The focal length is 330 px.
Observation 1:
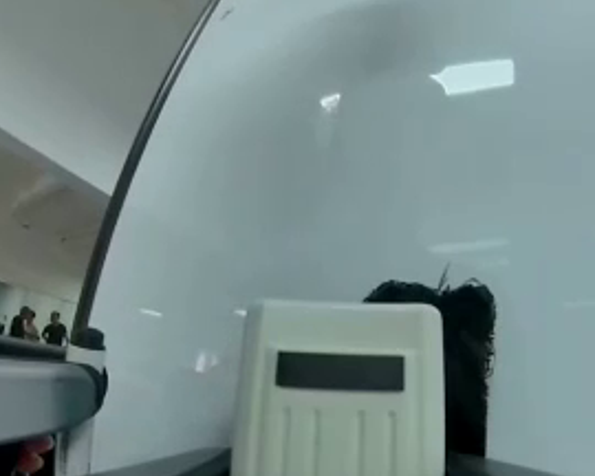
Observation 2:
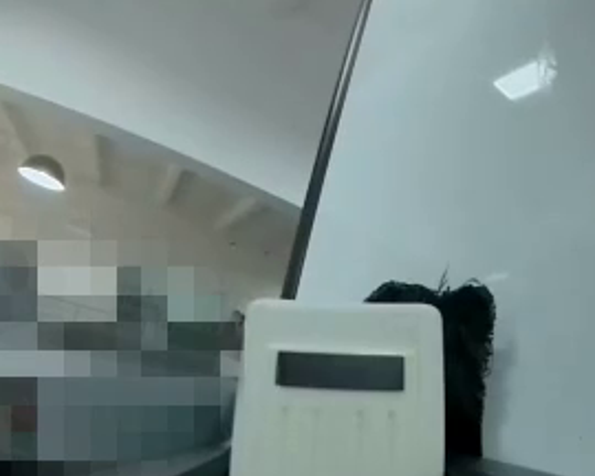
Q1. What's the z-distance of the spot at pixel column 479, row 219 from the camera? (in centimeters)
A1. 11.5 cm.

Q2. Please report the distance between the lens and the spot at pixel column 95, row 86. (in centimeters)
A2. 199.6 cm.

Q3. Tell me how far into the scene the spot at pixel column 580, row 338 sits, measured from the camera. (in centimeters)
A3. 6.8 cm.

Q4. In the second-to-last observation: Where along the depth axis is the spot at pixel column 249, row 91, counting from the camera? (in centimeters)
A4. 23.6 cm.

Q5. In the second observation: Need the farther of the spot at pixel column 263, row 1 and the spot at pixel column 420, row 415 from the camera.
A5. The spot at pixel column 263, row 1.

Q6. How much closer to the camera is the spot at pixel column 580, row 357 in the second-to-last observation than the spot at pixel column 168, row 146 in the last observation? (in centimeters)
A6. 219.6 cm.

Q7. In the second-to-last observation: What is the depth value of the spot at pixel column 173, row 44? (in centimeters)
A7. 239.8 cm.

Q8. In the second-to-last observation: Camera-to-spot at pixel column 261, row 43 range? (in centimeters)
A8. 26.5 cm.

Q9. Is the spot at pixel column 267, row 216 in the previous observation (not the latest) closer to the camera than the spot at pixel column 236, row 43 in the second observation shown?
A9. Yes.

